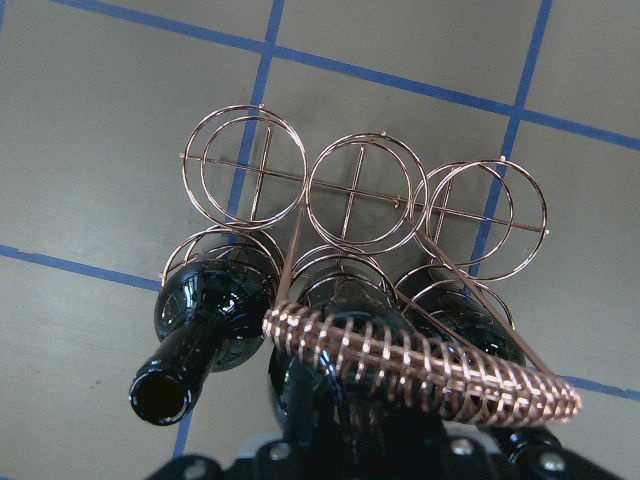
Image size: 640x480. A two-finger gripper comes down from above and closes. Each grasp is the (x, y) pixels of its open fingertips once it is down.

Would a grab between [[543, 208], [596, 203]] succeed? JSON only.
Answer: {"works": false, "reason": "misses"}

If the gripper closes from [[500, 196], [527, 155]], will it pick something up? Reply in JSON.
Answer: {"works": true}

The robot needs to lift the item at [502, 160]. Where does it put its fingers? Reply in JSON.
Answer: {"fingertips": [[504, 184], [524, 162]]}

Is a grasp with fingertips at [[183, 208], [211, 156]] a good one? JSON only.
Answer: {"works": true}

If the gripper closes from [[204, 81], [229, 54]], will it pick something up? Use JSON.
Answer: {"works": false, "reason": "misses"}

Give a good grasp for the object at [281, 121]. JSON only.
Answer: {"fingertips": [[200, 110], [219, 133]]}

